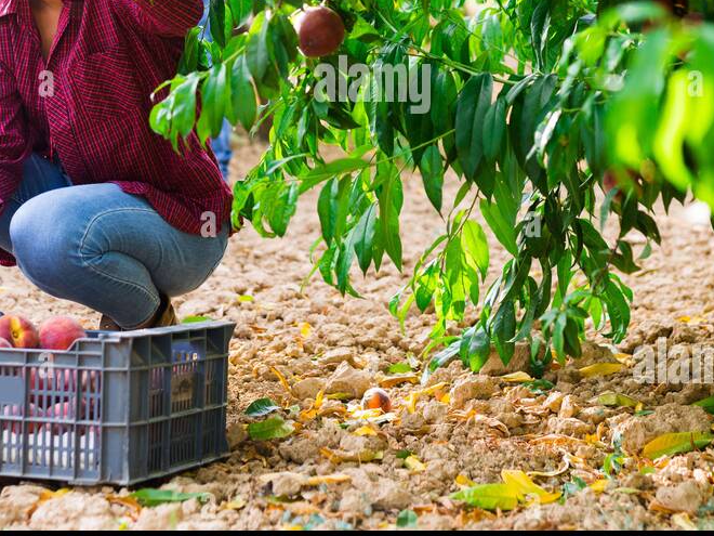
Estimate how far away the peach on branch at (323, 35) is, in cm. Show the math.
Edge pixels: (319, 5), (319, 58)
Physical span ≈ 8.5 cm
Span in the image = 58 − 5 = 53 px
Focal length ≈ 1340 px
Distance from the camera = focal length × physical span / span in the image = 1340 × 8.5 / 53 = 214.9 cm
